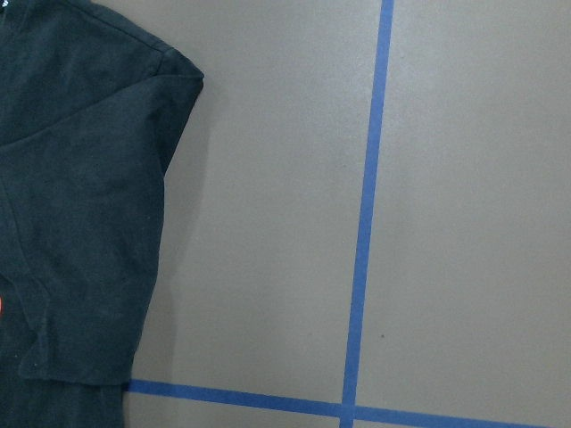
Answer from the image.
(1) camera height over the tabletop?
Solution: It's 318 millimeters up.
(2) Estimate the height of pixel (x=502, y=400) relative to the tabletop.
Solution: It's 0 millimeters up.
